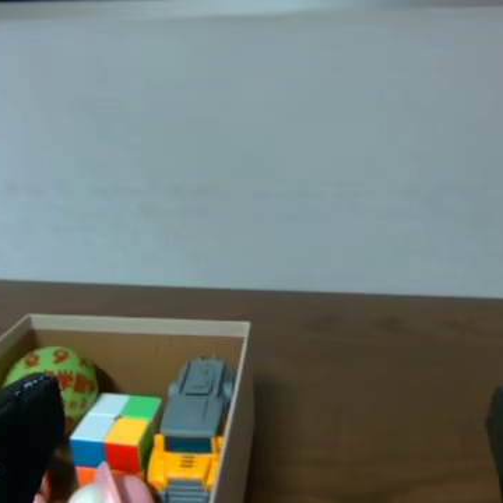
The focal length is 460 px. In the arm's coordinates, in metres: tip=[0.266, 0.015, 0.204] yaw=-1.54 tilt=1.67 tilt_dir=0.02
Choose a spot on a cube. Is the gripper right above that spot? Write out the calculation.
Cube: at (130, 435)
Spot straight below the gripper: below the picture
Gap right in the picture ≈ -0.107 m
Gap up in the picture ≈ 0.167 m
Picture right, in the arm's axes = (cos(yaw), sin(yaw)) = (cos(-1.54), sin(-1.54)) = (0.031, -1.000)
Picture up, in the arm's axes = (-sin(yaw), cos(yaw)) = (1.000, 0.031)
Move = gap right * picture right + gap up * picture up = -0.107 * (0.031, -1.000) + 0.167 * (1.000, 0.031) = (0.164, 0.112) m
New position = tip + move = (0.266, 0.015) + (0.164, 0.112) = (0.430, 0.127) m
Distance to move = sqrt(0.164^2 + 0.112^2) = 0.199 m
Lined up (within 0.02 m)? 0.199 >= 0.02, so no
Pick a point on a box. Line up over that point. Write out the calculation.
Box: at (137, 348)
Spot straight below the gripper: below the picture
Gap right in the picture ≈ -0.119 m
Gap up in the picture ≈ 0.241 m
Picture right, in the arm's axes = (cos(yaw), sin(yaw)) = (cos(-1.54), sin(-1.54)) = (0.031, -1.000)
Picture up, in the arm's axes = (-sin(yaw), cos(yaw)) = (1.000, 0.031)
Move = gap right * picture right + gap up * picture up = -0.119 * (0.031, -1.000) + 0.241 * (1.000, 0.031) = (0.237, 0.126) m
New position = tip + move = (0.266, 0.015) + (0.237, 0.126) = (0.503, 0.141) m
Distance to move = sqrt(0.237^2 + 0.126^2) = 0.268 m
Lined up already (within 0.02 m)? 0.268 >= 0.02, so no
